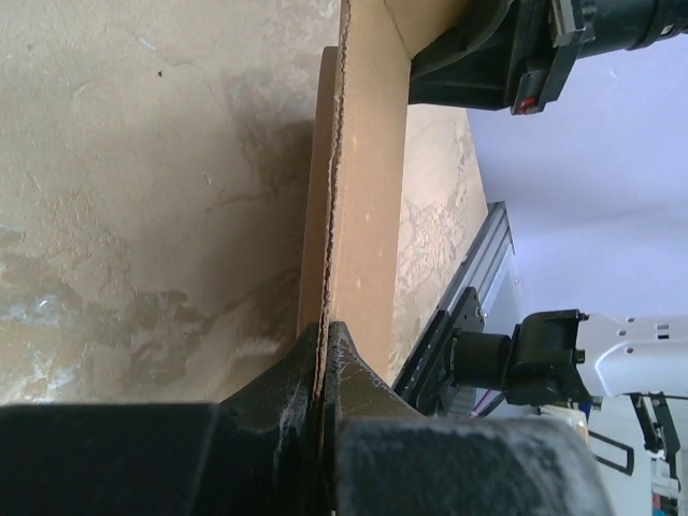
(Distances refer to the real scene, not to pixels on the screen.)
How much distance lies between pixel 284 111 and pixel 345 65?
0.160 m

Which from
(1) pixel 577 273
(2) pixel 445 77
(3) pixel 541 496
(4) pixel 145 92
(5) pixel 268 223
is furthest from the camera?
(1) pixel 577 273

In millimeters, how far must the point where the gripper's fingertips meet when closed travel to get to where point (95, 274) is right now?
118

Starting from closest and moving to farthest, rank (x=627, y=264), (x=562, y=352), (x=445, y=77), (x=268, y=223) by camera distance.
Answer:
(x=445, y=77), (x=268, y=223), (x=562, y=352), (x=627, y=264)

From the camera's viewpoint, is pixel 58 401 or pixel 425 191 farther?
pixel 425 191

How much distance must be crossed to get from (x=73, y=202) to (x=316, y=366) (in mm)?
150

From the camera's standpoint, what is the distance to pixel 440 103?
25.9 centimetres

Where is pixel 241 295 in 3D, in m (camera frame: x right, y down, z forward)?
(-0.067, 0.021, 0.259)

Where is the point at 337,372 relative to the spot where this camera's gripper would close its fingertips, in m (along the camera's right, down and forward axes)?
(0.005, 0.000, -0.053)

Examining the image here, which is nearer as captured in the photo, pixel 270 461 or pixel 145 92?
pixel 270 461

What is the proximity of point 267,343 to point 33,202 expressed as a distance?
0.494 feet

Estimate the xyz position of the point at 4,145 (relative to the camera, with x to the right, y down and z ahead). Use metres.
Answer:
(-0.137, -0.046, 0.164)

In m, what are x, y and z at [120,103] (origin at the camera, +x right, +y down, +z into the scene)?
(-0.111, -0.076, 0.201)

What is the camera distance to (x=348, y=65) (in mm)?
145

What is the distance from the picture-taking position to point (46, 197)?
176 millimetres

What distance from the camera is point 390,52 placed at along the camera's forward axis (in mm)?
193

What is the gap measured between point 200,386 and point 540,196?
1.909 feet

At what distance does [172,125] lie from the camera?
0.729ft

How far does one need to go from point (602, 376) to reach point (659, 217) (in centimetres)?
34.1

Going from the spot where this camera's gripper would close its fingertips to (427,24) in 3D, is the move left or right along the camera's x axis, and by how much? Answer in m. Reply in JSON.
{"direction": "right", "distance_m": 0.046}

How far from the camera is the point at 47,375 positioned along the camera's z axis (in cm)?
17.5

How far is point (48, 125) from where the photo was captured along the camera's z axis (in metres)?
0.176

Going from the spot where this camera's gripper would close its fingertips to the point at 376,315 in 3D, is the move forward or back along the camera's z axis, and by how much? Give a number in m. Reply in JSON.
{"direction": "forward", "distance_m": 0.044}

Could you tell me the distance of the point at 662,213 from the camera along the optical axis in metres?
0.573

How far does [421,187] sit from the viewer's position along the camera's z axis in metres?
0.459

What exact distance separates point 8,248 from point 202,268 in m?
0.090

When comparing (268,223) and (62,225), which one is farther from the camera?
(268,223)
